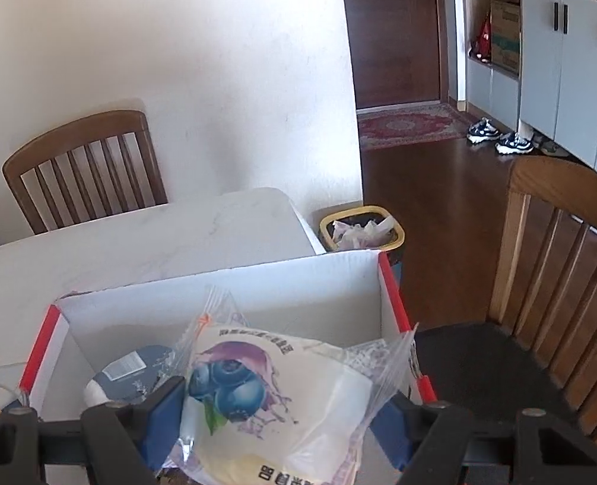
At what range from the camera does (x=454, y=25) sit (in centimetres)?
257.8

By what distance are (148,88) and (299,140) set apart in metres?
0.48

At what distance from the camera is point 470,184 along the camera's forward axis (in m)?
2.12

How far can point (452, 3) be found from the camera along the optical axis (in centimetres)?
249.8

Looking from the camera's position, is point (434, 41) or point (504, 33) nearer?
point (504, 33)

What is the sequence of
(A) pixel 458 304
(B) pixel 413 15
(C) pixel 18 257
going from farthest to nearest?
(B) pixel 413 15, (A) pixel 458 304, (C) pixel 18 257

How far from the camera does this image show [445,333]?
0.79m

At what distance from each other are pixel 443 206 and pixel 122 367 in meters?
1.90

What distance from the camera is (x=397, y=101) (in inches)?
119.20

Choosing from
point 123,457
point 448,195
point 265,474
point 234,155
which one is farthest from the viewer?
point 448,195

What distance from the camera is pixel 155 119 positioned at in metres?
1.22

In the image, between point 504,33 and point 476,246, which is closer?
point 476,246

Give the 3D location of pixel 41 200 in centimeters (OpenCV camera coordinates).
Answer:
(-78.0, -14.3, 117.9)

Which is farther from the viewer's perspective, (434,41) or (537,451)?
(434,41)

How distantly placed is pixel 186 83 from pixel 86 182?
42.4 centimetres

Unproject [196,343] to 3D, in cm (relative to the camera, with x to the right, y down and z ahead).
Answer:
(-3.4, 3.4, 14.2)

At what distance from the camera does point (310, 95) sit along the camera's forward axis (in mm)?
1270

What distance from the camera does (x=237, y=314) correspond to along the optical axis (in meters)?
0.36

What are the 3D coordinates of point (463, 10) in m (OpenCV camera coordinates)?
(1.087, -1.546, 2.478)

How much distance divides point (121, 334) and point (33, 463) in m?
0.32

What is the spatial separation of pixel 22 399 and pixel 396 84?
3.10m

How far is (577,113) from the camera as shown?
1.75 meters

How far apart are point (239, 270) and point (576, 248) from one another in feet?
1.82
